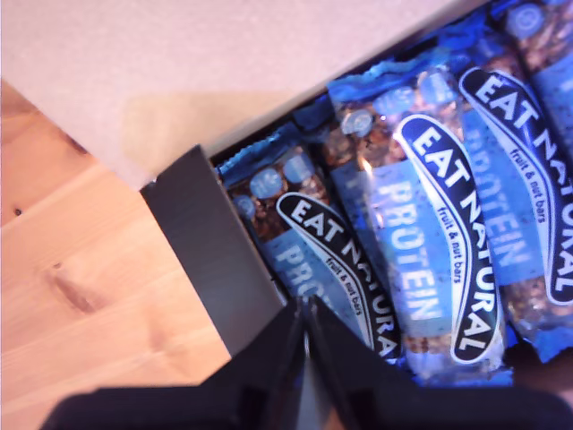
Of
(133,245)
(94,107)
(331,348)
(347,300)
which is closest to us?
(331,348)

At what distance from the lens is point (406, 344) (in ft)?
0.52

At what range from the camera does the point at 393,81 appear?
5.44 inches

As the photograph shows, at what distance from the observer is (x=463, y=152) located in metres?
0.14

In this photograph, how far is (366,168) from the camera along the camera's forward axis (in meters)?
0.14

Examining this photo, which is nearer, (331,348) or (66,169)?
(331,348)

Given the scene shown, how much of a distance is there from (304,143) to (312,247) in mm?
41

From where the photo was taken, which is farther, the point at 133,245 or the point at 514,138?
the point at 133,245

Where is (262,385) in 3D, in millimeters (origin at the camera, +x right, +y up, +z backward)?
(-6, -32, -78)

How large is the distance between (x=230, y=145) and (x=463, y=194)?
0.291 ft

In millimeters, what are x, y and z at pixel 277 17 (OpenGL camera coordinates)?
(-5, 59, -119)

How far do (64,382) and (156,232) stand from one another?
0.18 metres

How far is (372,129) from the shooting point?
0.461 ft

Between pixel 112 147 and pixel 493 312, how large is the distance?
153 millimetres

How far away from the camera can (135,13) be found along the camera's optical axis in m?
0.12

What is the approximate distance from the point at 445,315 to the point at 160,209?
11.9 cm

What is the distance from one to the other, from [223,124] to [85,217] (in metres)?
0.21

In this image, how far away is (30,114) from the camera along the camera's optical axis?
0.978 feet

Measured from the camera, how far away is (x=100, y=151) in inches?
5.94

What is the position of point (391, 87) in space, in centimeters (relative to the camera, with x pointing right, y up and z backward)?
(3.4, 4.5, -13.8)

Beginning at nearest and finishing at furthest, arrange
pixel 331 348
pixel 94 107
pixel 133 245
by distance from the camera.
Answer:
pixel 331 348 < pixel 94 107 < pixel 133 245

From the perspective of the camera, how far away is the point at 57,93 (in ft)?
0.44
